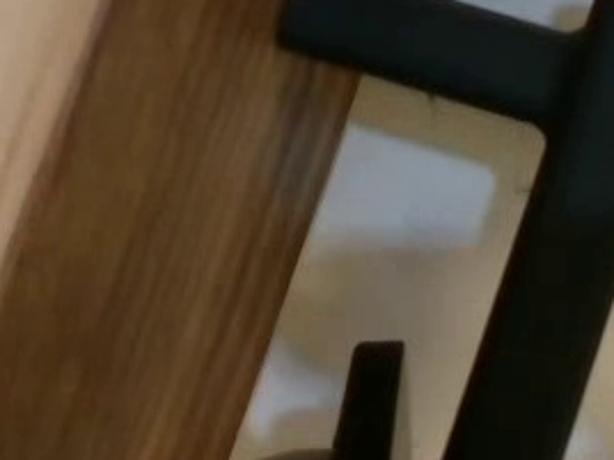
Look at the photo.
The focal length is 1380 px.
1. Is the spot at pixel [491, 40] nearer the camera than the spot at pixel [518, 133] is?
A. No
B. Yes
B
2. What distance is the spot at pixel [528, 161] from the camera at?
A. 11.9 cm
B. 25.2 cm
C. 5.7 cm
B
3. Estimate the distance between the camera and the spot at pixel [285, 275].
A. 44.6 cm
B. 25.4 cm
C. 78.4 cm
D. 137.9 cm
B
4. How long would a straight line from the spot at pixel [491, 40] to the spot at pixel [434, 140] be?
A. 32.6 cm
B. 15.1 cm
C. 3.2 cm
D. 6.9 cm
D
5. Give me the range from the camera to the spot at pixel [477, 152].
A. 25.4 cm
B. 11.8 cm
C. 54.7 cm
A
